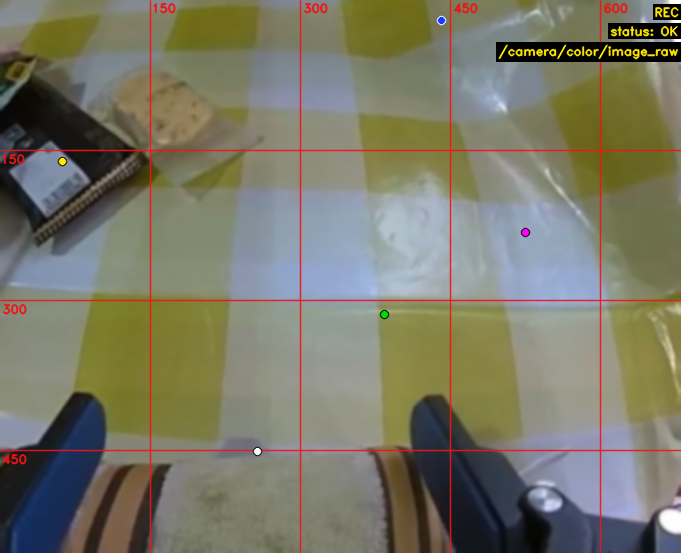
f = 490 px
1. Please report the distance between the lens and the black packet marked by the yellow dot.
19.0cm or so.
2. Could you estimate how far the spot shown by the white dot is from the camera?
15.7cm or so.
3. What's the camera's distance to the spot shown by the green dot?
Roughly 19.0cm from the viewpoint.
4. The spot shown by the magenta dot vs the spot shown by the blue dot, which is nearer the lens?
The spot shown by the magenta dot is the nearer one.
